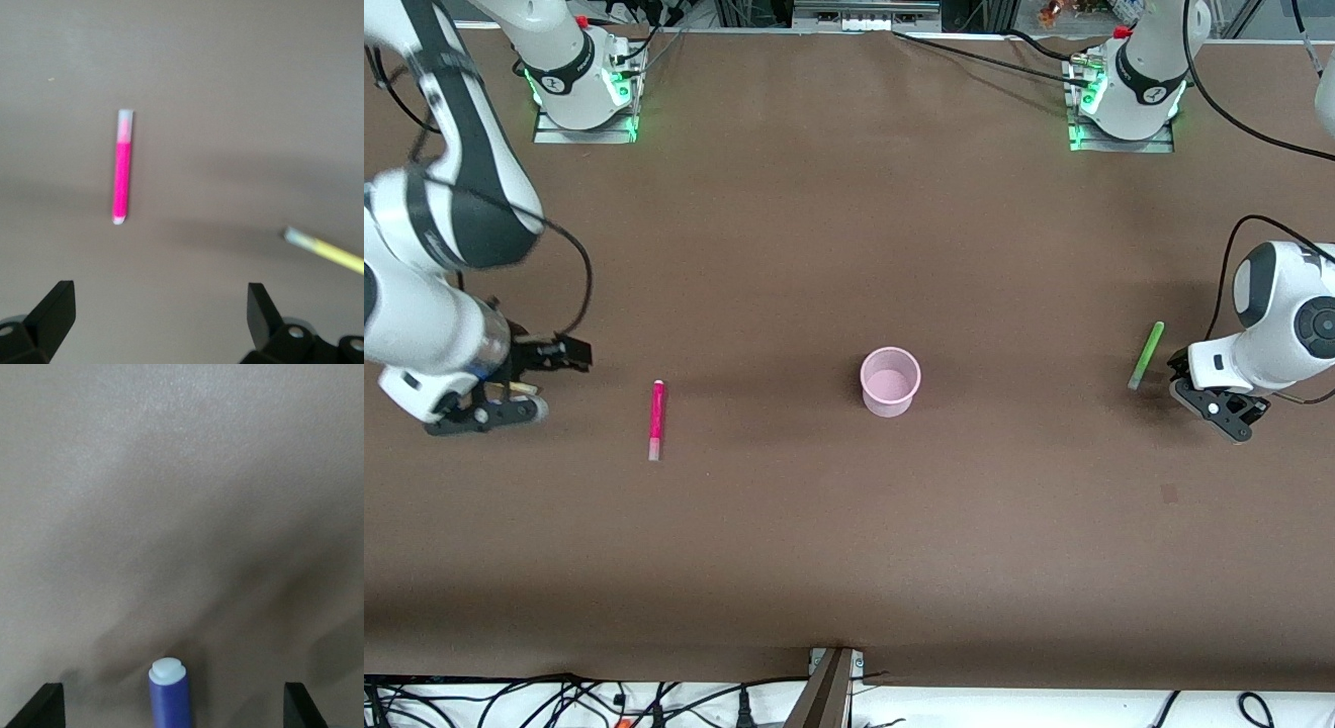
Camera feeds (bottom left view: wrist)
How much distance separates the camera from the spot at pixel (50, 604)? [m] 0.151 metres.
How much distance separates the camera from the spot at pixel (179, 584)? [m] 0.147 metres.
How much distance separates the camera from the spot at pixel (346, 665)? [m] 0.149 metres.
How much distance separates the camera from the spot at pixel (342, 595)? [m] 0.144 metres.
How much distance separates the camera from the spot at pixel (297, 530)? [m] 0.140 metres.
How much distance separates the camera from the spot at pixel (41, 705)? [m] 0.133 metres.
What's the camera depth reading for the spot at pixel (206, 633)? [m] 0.150 metres.
